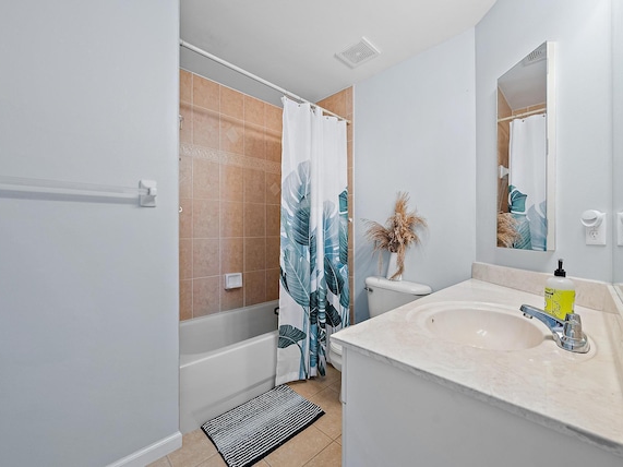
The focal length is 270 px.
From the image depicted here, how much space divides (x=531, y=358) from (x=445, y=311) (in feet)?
1.28

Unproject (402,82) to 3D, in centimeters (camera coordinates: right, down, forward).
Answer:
(64, -109, 197)

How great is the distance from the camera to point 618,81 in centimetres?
92

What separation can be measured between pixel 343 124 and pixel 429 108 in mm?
634

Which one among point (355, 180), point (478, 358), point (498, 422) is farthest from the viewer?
point (355, 180)

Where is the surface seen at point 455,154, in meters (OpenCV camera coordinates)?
(0.88, -0.49, 1.71)

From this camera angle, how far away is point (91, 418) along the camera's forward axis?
1.01 meters

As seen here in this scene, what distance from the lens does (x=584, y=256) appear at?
1110 millimetres

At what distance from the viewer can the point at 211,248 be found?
82.3 inches

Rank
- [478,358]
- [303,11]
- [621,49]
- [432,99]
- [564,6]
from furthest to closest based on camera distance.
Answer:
[432,99] → [303,11] → [564,6] → [621,49] → [478,358]

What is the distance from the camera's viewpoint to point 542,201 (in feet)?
4.04

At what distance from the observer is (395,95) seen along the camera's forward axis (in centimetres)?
201

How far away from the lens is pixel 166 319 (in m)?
1.20

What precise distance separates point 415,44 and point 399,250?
135cm

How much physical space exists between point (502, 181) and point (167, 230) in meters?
1.67

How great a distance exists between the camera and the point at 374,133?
2.14 meters

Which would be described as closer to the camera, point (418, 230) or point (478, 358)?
point (478, 358)

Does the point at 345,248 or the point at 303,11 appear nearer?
the point at 303,11

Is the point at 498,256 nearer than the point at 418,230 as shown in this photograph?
Yes

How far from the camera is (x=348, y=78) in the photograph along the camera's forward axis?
2145mm

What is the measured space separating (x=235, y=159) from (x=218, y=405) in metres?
1.74

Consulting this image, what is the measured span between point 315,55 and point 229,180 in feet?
3.63

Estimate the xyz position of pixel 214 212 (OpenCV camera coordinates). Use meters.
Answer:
(-0.78, -0.17, 2.10)
